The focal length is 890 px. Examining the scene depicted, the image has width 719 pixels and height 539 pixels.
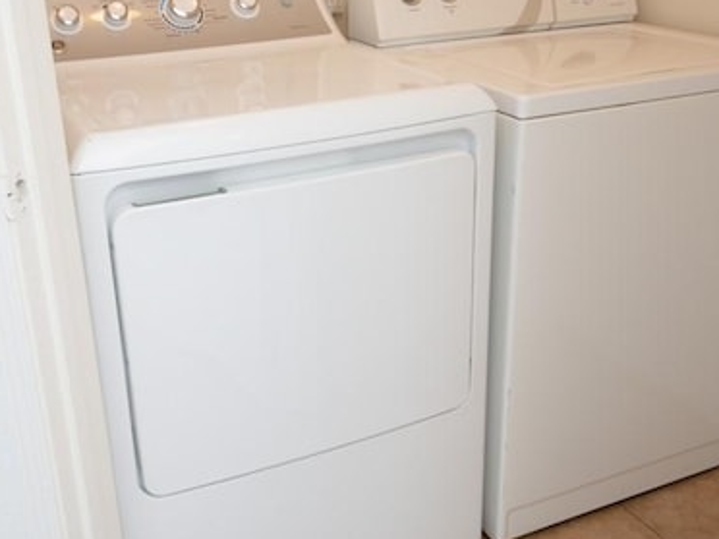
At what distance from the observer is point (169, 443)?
131cm

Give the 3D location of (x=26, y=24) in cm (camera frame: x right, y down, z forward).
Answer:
(-35, -26, 93)

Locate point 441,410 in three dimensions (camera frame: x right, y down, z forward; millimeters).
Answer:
(140, 241, 1542)

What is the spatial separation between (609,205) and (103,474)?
929mm

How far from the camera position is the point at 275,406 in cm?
137

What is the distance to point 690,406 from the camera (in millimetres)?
1843

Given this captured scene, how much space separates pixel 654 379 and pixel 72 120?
1.19 metres

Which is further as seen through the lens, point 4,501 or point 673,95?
point 673,95

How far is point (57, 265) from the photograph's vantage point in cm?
105

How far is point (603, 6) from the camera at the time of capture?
2.00 meters

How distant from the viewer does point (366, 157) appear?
1.35 metres

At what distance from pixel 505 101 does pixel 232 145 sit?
465mm

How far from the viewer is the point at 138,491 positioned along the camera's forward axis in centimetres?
133

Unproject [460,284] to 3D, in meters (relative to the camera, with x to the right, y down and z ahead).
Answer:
(0.17, 0.03, 1.48)

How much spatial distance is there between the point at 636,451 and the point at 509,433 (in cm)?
35

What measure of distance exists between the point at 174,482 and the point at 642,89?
98 centimetres

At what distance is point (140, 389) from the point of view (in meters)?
1.27

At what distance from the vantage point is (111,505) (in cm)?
129

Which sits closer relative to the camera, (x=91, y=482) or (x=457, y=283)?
(x=91, y=482)

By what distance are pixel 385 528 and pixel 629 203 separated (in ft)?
2.32

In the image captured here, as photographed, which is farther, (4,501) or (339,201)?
(339,201)

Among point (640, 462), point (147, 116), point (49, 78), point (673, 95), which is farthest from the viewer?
point (640, 462)

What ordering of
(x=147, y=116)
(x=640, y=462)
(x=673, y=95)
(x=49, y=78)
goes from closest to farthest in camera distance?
(x=49, y=78), (x=147, y=116), (x=673, y=95), (x=640, y=462)
